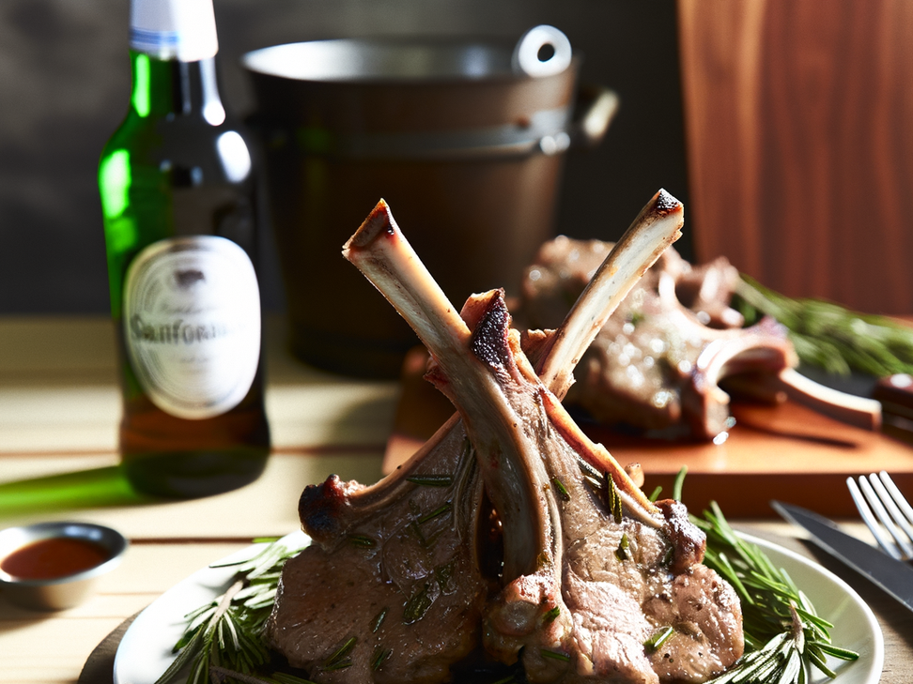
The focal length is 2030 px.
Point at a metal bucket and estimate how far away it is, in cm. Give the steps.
Position in the image: (413, 159)
Endpoints: (284, 277), (566, 42)
Apparent size = sqrt((566 - 284)^2 + (277 - 42)^2) = 367 px
Real size ≈ 19.4 cm
Distance from the camera = focal length * real size / apparent size = 2030 * 19.4 / 367 = 107.3 cm
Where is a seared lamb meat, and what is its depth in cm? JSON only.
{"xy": [562, 515], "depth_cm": 67.9}
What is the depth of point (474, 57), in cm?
118.8
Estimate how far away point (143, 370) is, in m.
0.896
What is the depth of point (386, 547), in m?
0.697
